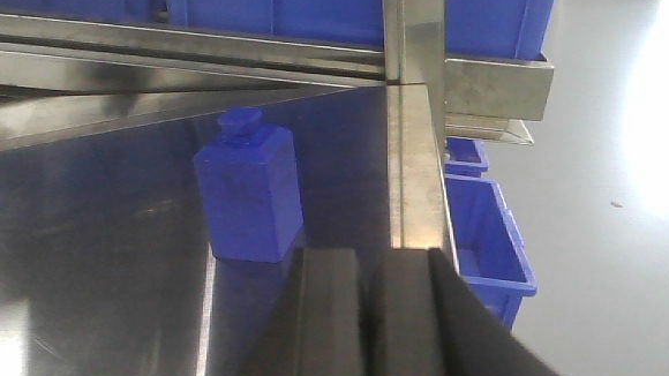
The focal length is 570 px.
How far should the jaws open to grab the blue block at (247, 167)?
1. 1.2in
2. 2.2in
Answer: 2
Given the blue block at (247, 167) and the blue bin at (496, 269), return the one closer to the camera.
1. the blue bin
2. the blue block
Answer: 2
